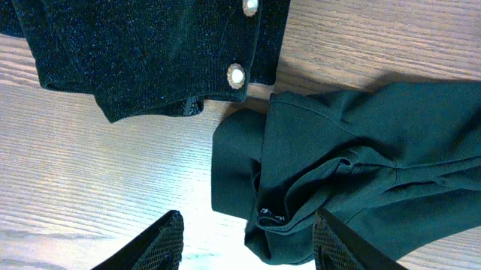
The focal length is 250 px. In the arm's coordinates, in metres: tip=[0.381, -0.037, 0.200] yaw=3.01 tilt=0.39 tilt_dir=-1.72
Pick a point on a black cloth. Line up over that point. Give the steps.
Black cloth: at (143, 52)
Going straight down, the gripper lands at: (240, 154)
Offset right in the image ≈ -0.101 m
Offset up in the image ≈ 0.107 m
Image right, in the arm's axes = (cos(yaw), sin(yaw)) = (cos(3.01), sin(3.01)) = (-0.991, 0.131)
Image up, in the arm's axes = (-sin(yaw), cos(yaw)) = (-0.131, -0.991)
Move = offset right · image right + offset up · image up = -0.101 · (-0.991, 0.131) + 0.107 · (-0.131, -0.991) = (0.086, -0.119) m
New position = tip + move = (0.381, -0.037) + (0.086, -0.119) = (0.467, -0.156) m
Distance to move = √(0.086² + (-0.119)²) = 0.147 m
Lined up already (within 0.02 m)? 0.147 ≥ 0.02, so no
